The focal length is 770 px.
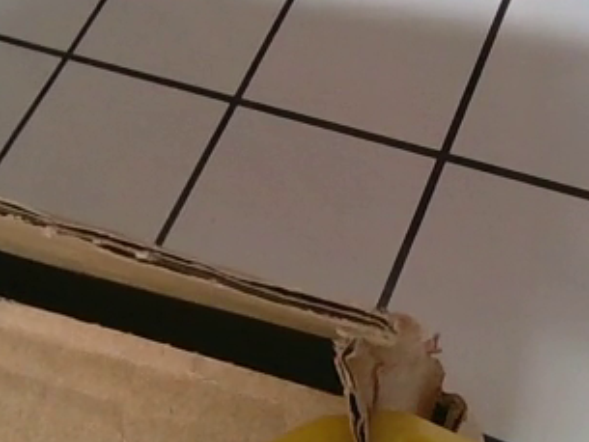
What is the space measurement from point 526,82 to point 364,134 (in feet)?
0.23

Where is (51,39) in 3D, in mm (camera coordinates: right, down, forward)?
(-124, -93, 394)

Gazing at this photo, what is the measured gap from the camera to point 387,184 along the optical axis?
0.31 m

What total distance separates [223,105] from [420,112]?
90 millimetres

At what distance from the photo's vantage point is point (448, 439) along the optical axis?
8.3cm

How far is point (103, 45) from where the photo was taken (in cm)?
38.3

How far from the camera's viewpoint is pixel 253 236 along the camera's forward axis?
0.32 meters

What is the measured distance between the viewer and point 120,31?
384mm

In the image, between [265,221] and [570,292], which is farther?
[265,221]

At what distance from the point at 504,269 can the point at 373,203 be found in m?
0.06

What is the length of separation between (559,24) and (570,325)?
0.441 feet

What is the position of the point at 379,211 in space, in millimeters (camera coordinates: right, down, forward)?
(34, -4, 305)

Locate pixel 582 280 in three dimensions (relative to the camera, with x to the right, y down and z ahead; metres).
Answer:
(0.105, 0.022, 0.272)

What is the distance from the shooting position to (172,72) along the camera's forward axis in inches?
14.33

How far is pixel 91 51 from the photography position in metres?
0.38

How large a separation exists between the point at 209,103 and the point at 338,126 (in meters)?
0.06

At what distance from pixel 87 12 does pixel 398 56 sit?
0.17 meters

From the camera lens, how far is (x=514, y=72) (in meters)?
0.32

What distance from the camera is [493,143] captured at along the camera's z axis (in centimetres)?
30.4
